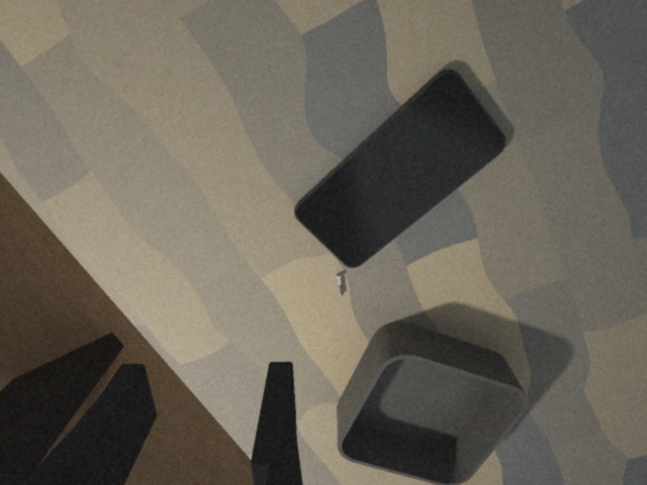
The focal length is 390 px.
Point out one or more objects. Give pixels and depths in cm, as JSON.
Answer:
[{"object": "bolt", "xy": [340, 283], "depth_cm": 34.6}, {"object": "phone", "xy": [401, 170], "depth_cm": 29.9}, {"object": "tray", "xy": [427, 405], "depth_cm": 40.7}]

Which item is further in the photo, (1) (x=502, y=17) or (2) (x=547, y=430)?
(2) (x=547, y=430)

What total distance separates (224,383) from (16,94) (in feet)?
0.993

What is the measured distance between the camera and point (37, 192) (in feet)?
1.048

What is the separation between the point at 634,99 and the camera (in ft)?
0.929

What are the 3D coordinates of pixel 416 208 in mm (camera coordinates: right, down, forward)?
(73, -27, 312)

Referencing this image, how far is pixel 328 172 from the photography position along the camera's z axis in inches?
12.16

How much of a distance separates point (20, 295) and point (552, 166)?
1718 mm

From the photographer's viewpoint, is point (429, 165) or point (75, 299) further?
point (75, 299)

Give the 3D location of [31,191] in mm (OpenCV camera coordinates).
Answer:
(-236, -41, 319)

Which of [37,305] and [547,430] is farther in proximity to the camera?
[37,305]

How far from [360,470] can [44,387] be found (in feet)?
4.392

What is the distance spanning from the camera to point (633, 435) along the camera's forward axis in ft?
1.394

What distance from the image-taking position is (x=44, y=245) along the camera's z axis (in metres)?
1.342

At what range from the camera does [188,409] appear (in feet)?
5.435

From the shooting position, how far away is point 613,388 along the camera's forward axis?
1.303 feet

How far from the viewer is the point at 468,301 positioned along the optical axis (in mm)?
357

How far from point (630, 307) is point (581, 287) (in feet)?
0.175
